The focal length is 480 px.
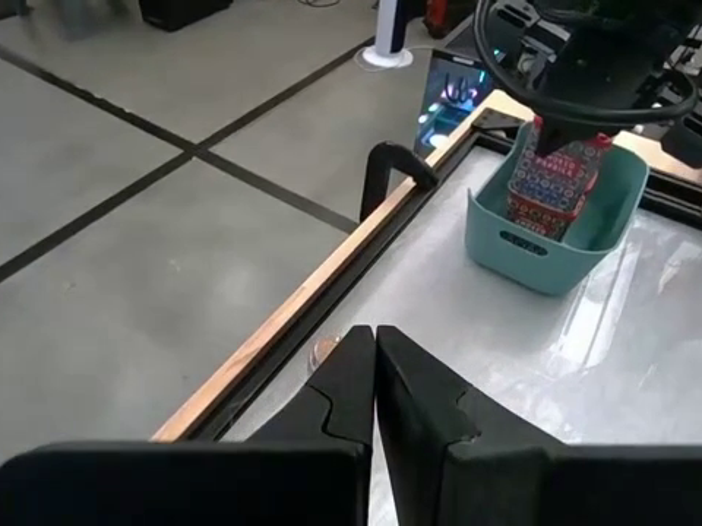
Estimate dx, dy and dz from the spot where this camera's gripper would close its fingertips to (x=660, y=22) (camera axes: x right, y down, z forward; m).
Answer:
(0.174, -0.160, 0.171)

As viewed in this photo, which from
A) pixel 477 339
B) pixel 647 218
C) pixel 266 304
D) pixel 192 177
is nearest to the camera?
pixel 477 339

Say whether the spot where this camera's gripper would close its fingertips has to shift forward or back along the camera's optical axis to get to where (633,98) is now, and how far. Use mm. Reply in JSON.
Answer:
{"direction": "forward", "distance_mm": 171}

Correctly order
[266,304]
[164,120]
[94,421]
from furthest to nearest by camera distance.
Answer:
[164,120] > [266,304] > [94,421]

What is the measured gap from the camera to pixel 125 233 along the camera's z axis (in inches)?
67.00

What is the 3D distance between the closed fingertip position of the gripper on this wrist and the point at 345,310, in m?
0.35

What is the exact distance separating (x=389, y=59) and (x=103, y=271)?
195.9cm

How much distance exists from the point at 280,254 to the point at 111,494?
1657mm

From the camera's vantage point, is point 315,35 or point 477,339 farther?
point 315,35

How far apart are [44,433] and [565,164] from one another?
4.475ft

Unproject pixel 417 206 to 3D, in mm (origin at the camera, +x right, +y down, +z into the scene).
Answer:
(78, -66, 562)

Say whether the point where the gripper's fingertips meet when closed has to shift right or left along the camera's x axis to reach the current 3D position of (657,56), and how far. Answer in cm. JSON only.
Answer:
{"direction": "right", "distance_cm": 17.6}

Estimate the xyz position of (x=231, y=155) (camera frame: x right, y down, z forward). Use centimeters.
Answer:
(-52.2, -47.0, 205.7)

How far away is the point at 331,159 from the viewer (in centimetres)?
207.8

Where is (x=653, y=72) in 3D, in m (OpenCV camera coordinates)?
(0.183, -0.116, 0.292)

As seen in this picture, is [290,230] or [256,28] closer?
[290,230]

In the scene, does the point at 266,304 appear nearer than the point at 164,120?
Yes

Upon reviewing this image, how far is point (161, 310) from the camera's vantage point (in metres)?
1.48

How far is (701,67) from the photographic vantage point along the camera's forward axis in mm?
2140

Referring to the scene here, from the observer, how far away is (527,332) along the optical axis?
0.46 meters

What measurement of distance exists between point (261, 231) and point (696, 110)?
1.53m

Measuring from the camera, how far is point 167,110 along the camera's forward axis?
7.484 ft

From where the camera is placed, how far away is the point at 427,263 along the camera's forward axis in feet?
1.68

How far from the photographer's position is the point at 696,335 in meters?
0.47

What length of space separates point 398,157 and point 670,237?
1.086 feet

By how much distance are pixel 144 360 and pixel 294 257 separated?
0.59 meters

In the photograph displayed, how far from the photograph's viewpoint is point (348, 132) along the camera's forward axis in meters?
2.23
